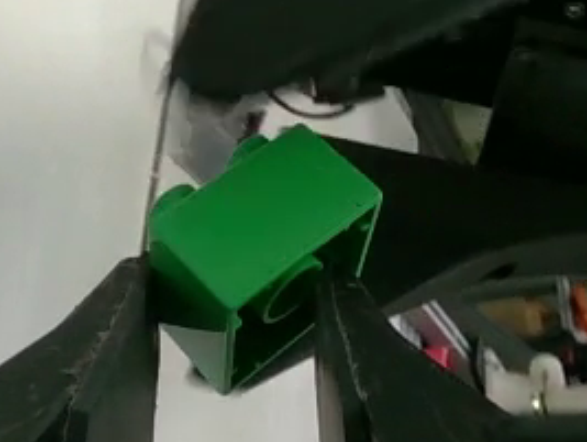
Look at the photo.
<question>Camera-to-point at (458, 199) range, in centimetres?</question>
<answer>About 21.8 cm from the camera.</answer>
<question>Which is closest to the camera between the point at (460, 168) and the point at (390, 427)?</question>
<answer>Looks like the point at (390, 427).</answer>
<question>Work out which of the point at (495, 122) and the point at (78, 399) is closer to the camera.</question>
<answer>Pretty sure it's the point at (78, 399).</answer>
